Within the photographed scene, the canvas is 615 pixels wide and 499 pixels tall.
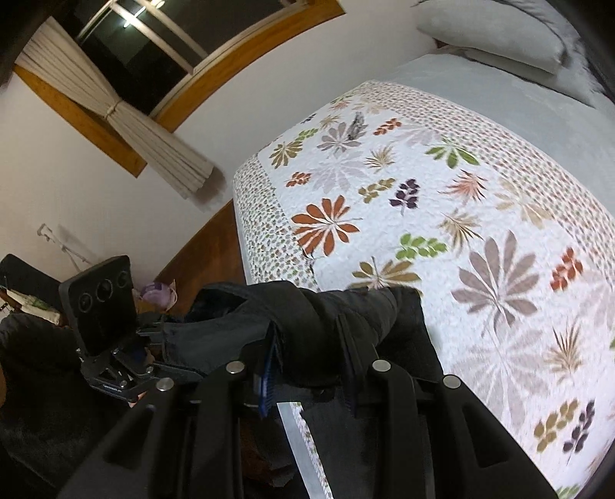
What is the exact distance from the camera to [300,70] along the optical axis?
3.500 feet

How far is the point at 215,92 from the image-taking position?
1028 mm

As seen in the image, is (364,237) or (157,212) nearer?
(364,237)

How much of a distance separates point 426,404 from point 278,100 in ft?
5.01

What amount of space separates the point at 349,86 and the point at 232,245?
136.7 centimetres

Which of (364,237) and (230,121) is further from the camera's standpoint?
(230,121)

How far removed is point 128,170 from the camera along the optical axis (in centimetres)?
114.2

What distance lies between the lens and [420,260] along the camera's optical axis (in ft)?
1.33

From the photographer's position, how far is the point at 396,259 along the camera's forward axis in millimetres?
428

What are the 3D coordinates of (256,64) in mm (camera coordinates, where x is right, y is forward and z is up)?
(-285, 979, 1129)

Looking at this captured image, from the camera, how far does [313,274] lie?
19.83 inches

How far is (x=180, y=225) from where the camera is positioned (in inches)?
62.32

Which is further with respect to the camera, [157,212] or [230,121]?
[157,212]

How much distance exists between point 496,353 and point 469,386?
0.07m

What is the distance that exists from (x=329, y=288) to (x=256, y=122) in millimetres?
1242

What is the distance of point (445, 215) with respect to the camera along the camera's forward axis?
417mm

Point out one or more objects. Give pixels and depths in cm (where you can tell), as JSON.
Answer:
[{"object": "curtained window", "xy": [135, 77]}, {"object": "white floral quilt", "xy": [423, 215], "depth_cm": 44.2}, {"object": "pants", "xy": [308, 319]}]

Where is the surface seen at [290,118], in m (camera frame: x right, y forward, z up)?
(-0.103, 1.292, 0.900)
